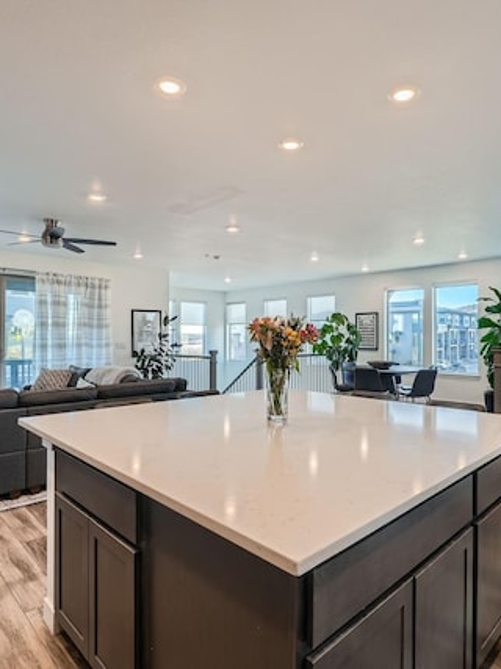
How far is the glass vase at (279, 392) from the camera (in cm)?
213.3
